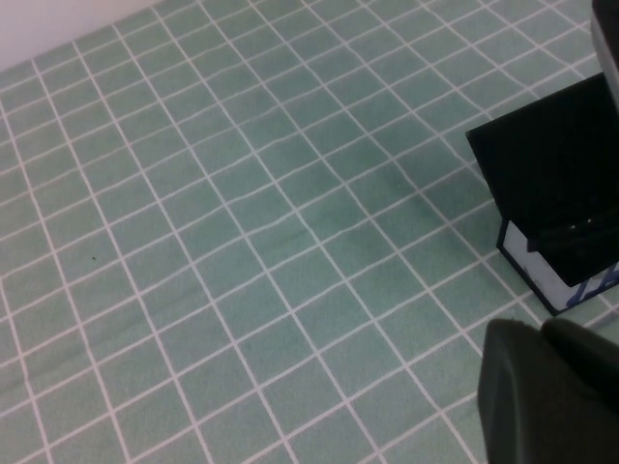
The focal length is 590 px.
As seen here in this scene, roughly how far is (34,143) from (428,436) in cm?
45.1

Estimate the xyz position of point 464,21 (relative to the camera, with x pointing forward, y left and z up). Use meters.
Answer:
(0.589, -0.157, 0.223)

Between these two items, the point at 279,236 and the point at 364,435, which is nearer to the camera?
the point at 364,435

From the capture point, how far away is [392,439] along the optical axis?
375 mm

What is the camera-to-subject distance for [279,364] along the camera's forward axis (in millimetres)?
413

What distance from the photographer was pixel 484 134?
0.377m

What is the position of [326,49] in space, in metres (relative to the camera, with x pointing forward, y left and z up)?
(0.594, -0.020, 0.197)

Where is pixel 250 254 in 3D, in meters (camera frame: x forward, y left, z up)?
(0.468, 0.045, -0.008)

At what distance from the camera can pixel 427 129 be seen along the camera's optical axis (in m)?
0.518

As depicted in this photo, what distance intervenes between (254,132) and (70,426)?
0.289 meters

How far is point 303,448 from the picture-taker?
380 mm

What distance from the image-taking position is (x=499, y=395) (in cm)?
9.8

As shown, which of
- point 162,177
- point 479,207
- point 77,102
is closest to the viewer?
point 479,207

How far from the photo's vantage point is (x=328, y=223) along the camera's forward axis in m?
0.475

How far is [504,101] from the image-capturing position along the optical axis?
52.3cm

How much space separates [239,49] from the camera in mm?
611

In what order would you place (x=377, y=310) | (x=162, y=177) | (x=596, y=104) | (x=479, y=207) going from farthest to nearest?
(x=162, y=177), (x=479, y=207), (x=377, y=310), (x=596, y=104)

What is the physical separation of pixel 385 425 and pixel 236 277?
0.523ft

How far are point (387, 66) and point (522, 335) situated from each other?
504 millimetres

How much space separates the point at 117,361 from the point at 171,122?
243 mm

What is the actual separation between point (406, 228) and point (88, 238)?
0.872ft

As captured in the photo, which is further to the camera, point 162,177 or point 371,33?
point 371,33

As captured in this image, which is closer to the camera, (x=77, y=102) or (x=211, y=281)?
(x=211, y=281)
